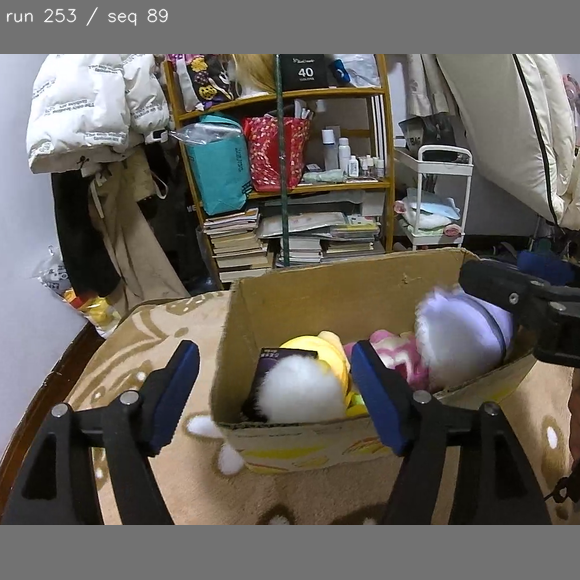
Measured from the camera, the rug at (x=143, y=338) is 0.35 m away.
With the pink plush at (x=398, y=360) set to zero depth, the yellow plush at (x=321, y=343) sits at 0.04 m.
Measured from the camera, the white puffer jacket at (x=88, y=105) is 0.36 m away.
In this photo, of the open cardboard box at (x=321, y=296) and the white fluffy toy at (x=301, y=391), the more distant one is the open cardboard box.
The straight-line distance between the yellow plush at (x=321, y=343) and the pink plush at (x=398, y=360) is 0.07 m.
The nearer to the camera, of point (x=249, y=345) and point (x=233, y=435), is point (x=233, y=435).
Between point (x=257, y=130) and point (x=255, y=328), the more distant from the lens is point (x=257, y=130).
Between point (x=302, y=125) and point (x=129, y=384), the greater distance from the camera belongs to point (x=302, y=125).
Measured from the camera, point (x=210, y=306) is 0.39 m away.
